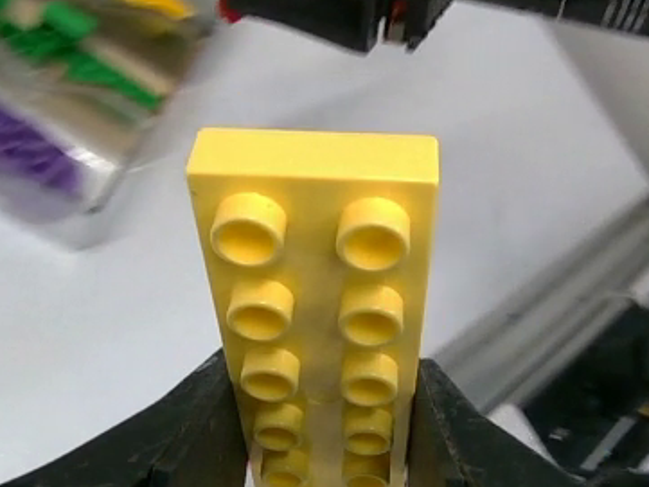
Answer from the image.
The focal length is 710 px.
Question: I want to know how far pixel column 484, row 315 is from pixel column 245, row 394. Give it in m. Format: JSON
Answer: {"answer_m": 0.485}

Question: Please compute the straight-line distance between pixel column 232, row 42 and pixel column 247, row 142. Give it in m. Format: JSON
Answer: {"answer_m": 0.514}

Question: Okay, pixel column 245, row 394 versus pixel column 247, row 142: which one's closer to the camera? Format: JSON
Answer: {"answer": "pixel column 247, row 142"}

Question: How far away from the viewer does pixel column 6, row 114 sit? Give it in m. Format: JSON
Answer: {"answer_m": 0.422}

Question: Looking at this photo, what's the depth of pixel column 241, row 257? Give it in m. Format: JSON
Answer: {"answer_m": 0.099}

Question: Relative to the camera, is pixel column 195, row 159 farther off than pixel column 484, row 315? Format: JSON
Answer: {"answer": false}

Question: What's the depth to pixel column 232, row 42? Give it in m. Format: JSON
Answer: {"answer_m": 0.587}

Question: Could you work out the distance between pixel column 6, row 114 and pixel column 241, row 257? Give it in m. Format: JSON
Answer: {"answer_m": 0.374}

